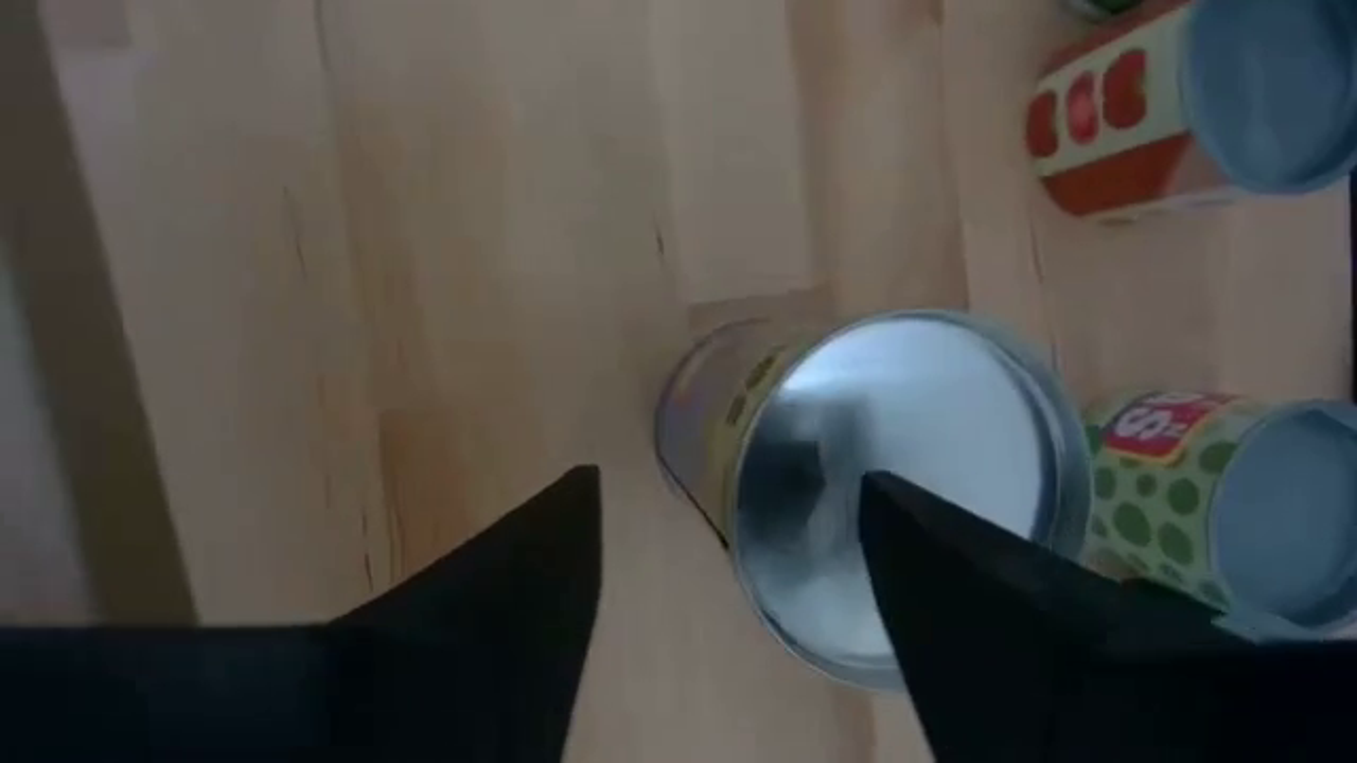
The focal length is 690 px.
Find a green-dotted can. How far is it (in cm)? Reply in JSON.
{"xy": [1222, 518], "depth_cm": 18.0}
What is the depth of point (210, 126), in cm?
17.7
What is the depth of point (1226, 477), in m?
0.175
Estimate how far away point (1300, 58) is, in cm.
17.4
